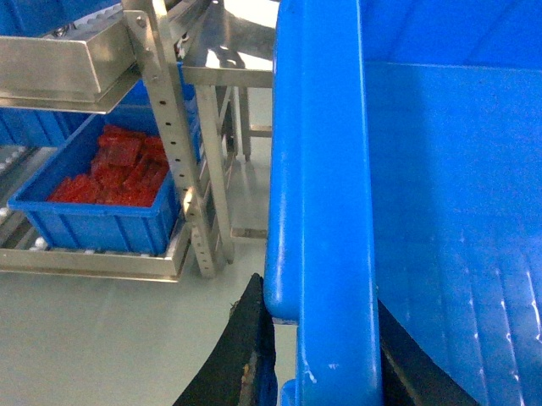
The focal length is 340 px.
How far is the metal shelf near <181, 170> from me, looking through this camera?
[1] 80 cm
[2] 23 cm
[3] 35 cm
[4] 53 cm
[1]
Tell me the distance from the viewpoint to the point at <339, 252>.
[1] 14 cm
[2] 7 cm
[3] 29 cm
[2]
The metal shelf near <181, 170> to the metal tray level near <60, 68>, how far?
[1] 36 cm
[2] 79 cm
[1]
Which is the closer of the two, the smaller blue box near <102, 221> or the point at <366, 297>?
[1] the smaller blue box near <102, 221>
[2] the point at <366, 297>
[2]
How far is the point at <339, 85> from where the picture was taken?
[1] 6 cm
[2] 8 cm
[2]
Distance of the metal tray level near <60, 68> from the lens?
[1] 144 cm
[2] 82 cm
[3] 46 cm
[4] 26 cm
[3]
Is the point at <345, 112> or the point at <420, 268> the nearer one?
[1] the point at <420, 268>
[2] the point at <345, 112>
[2]
